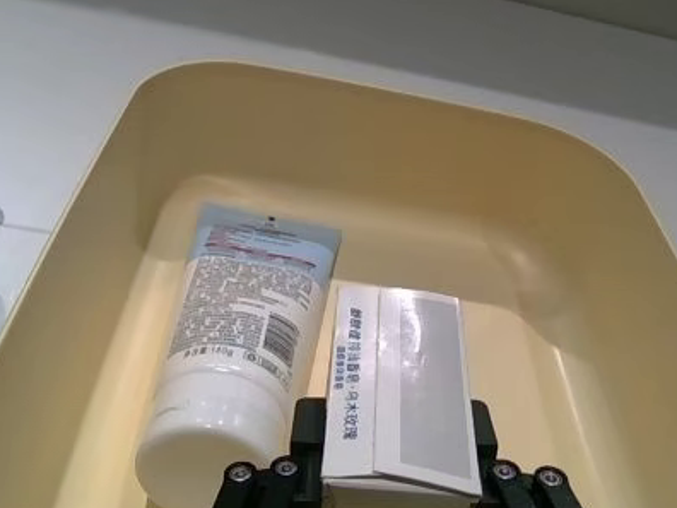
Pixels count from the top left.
### Say the depth of point (40,313).
About 0.210m.

### Say the depth of point (79,277).
About 0.242m.

### Say the depth of point (580,180).
About 0.355m.

